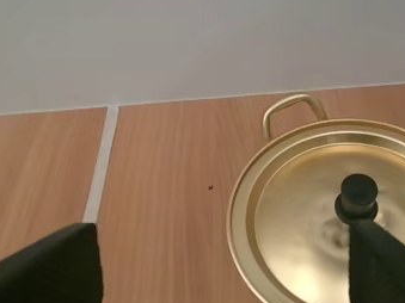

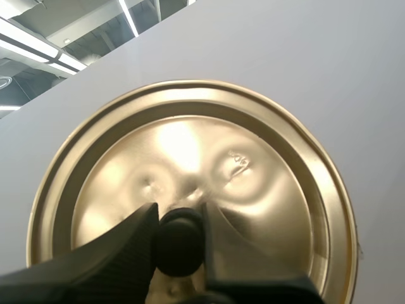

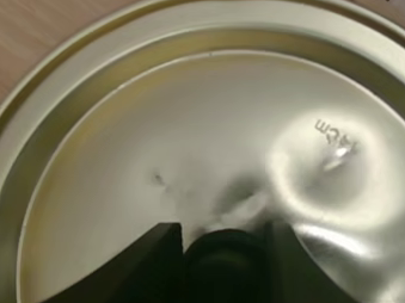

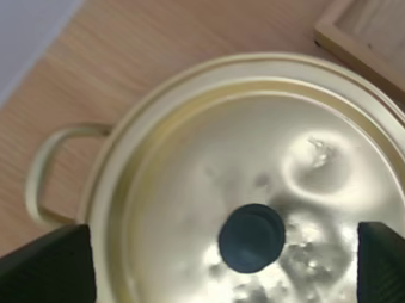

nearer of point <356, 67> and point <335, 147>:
Point <335, 147>.
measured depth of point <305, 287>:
16.6 cm.
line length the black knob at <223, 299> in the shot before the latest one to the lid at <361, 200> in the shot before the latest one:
4.8 cm.
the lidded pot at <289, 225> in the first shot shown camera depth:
30.1 cm.
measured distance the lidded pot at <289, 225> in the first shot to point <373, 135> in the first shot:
9.8 cm.
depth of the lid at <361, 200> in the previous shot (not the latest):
13.1 cm.
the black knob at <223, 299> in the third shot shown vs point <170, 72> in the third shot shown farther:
Point <170, 72> in the third shot shown.
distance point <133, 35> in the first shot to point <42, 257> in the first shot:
36.2 cm.
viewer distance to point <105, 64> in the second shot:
32.4 cm.
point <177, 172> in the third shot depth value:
14.3 cm.
